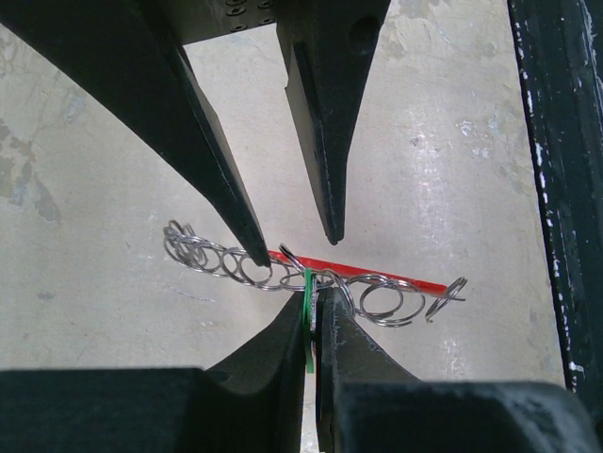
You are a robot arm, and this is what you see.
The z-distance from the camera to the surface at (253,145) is 31.8 cm.
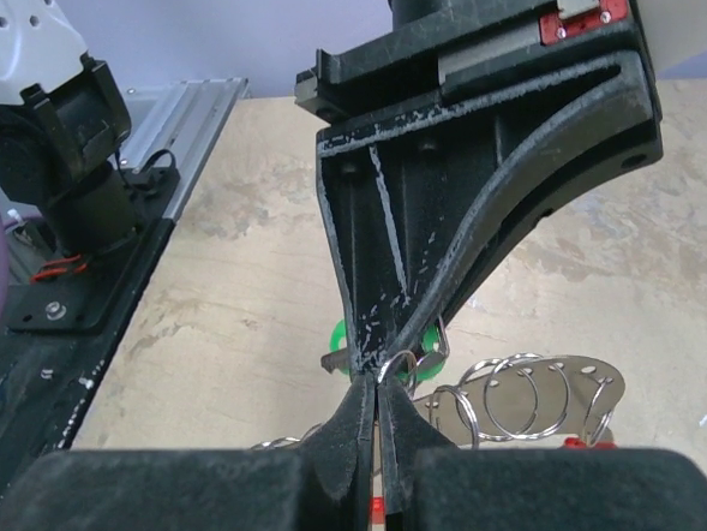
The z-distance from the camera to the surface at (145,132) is 58.8 cm.
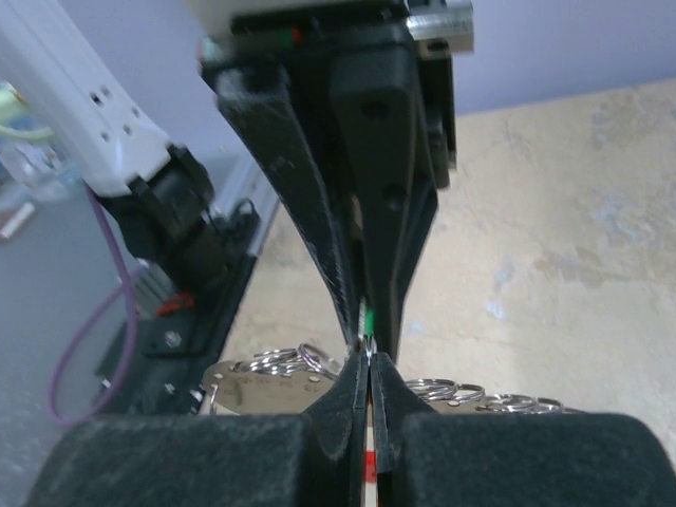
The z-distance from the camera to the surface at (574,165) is 46.7 cm.
